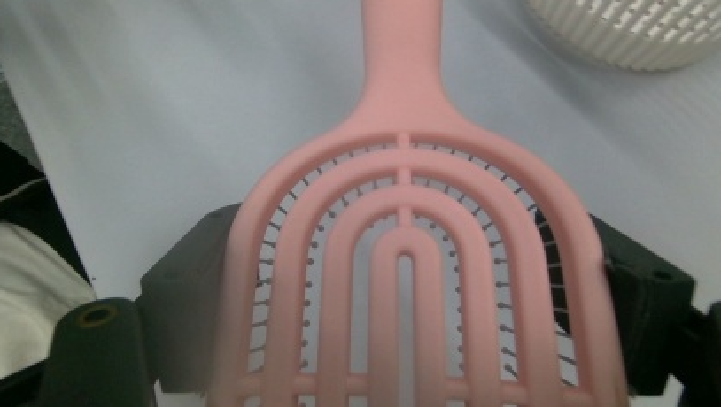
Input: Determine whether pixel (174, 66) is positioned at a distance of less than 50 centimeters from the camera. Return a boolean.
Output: True
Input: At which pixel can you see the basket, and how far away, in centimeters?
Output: (638, 22), 19.3 centimeters
